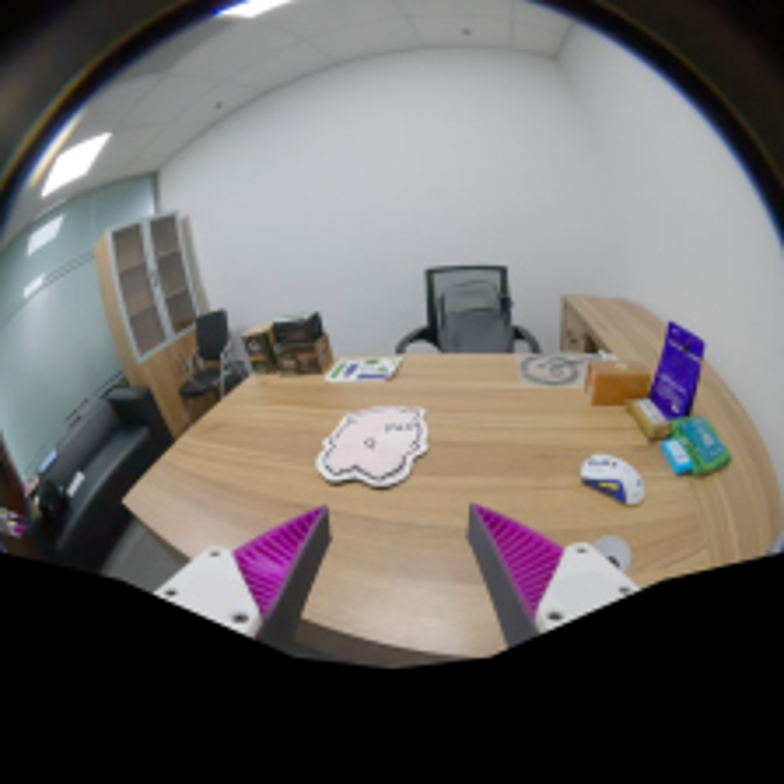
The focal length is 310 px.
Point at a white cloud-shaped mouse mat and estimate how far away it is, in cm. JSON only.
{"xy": [372, 442], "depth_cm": 55.9}
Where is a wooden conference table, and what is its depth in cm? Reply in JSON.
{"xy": [421, 526], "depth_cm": 38.5}
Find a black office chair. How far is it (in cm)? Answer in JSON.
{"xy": [467, 309], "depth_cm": 133.8}
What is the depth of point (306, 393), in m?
0.79
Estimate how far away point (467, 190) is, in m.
1.47
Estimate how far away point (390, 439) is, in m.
0.56
